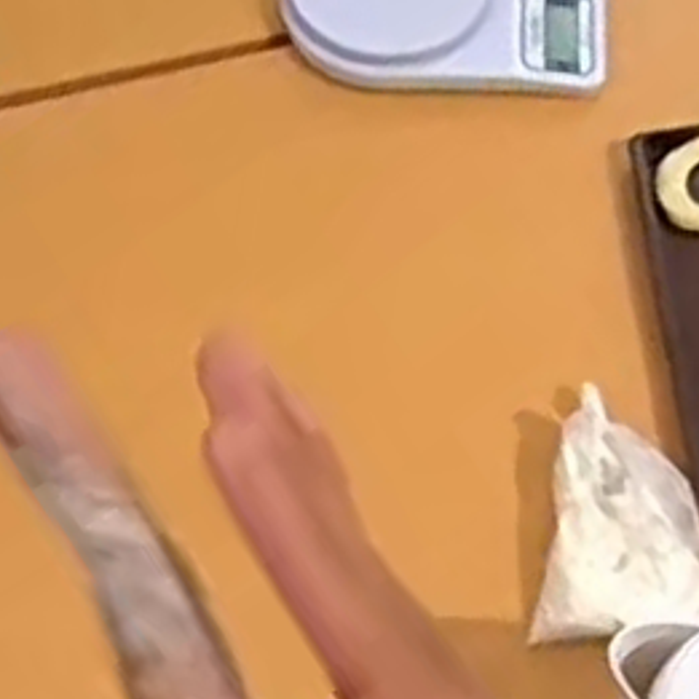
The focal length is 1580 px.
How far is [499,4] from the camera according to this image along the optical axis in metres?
0.990

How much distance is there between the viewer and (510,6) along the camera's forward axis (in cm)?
99.1

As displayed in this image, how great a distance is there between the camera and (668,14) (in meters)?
1.135

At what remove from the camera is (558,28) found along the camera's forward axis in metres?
0.988

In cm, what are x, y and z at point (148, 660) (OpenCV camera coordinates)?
(-3.8, 5.9, 29.5)

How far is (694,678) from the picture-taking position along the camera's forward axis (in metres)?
0.600

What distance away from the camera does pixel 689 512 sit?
0.821m

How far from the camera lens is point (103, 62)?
3.326 feet

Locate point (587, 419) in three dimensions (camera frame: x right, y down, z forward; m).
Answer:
(0.129, 0.038, 0.846)

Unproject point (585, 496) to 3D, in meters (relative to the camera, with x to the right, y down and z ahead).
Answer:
(0.125, 0.078, 0.829)

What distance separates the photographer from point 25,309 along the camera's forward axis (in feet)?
3.118

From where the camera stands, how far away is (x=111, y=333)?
975mm
